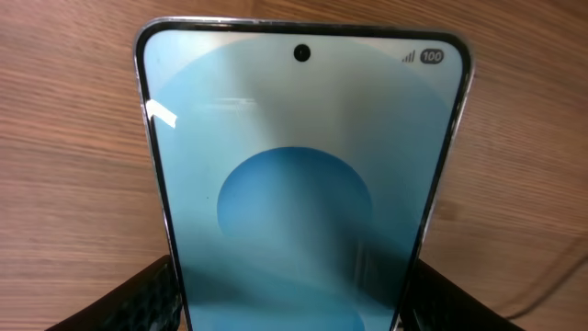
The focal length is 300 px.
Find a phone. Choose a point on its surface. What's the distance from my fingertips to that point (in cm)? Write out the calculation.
Where the fingertips would meet: pixel (291, 272), depth ~ 9.5 cm
Phone: pixel (300, 111), depth ~ 6.4 cm
Forward = object depth - fingertip depth = 6.4 - 9.5 = -3.1 cm
Right of the fingertips ~ 0.2 cm
Down from the fingertips ~ -4.5 cm
Distance = sqrt(forward**2 + right**2 + down**2) = sqrt((-3.1)**2 + 0.2**2 + (-4.5)**2) = 5.5 cm
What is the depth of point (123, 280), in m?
0.191
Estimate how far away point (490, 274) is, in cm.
26.4
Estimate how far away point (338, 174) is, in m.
0.070
